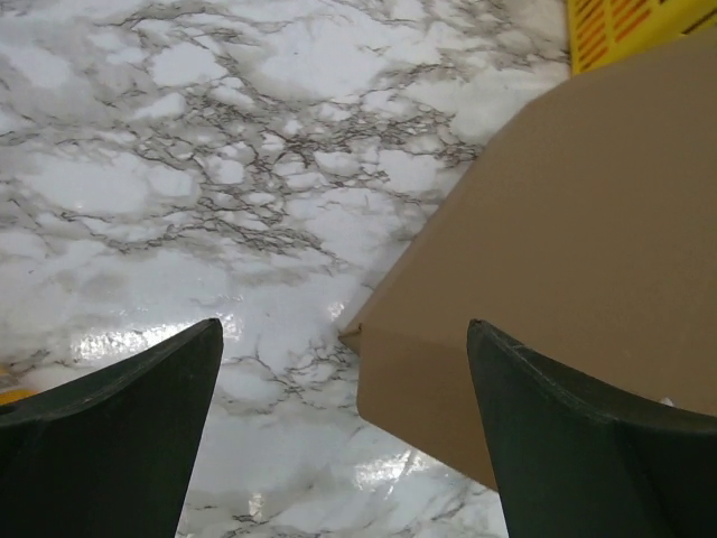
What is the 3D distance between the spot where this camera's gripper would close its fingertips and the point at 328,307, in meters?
0.20

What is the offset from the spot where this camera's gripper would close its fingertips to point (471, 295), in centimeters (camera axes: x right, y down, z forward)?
(6.9, -0.7, 10.3)

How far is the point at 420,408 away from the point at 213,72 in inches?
12.41

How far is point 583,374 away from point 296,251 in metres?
0.28

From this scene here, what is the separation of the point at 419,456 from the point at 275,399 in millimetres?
125

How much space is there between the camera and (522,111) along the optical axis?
1.242 feet

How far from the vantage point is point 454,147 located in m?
0.42

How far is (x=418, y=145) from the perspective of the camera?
410mm

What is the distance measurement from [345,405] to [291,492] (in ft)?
0.24

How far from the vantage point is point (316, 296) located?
0.35 metres

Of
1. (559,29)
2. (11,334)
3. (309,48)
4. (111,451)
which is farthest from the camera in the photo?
(559,29)

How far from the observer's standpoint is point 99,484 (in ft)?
0.27

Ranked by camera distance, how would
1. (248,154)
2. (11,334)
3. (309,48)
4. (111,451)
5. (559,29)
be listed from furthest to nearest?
(559,29) → (309,48) → (248,154) → (11,334) → (111,451)

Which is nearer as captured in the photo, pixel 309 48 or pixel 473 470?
pixel 473 470

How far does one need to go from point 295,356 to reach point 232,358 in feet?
0.15

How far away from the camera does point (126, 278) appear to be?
0.31m

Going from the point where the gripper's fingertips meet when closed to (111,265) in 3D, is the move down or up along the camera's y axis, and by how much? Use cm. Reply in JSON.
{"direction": "up", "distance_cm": 2.5}

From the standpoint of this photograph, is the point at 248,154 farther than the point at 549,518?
Yes

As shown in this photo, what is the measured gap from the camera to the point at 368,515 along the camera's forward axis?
1.075 feet

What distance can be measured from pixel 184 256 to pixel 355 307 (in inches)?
5.42

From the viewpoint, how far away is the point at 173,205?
13.09 inches

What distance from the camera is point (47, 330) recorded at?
291 millimetres

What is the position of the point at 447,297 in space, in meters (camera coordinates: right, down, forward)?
(0.052, 0.014, 0.263)

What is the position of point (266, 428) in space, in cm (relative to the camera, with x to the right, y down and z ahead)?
(-7.0, 11.2, 31.9)

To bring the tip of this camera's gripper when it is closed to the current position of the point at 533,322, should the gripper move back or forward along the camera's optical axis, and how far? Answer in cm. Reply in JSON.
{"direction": "forward", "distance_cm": 6.5}

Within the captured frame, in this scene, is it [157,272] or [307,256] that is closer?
[157,272]

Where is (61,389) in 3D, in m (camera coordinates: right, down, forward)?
(-0.061, 0.023, 0.088)
